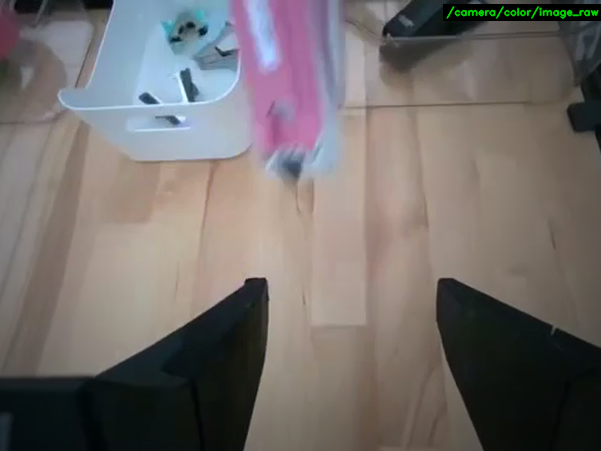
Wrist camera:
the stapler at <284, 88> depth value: 17.9 cm
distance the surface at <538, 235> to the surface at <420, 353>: 13.2 cm
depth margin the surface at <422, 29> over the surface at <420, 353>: 9.3 cm
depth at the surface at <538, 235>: 30.5 cm
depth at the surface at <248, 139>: 35.6 cm
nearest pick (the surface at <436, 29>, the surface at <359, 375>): the surface at <359, 375>
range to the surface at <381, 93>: 37.7 cm
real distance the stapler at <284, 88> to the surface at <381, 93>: 22.3 cm
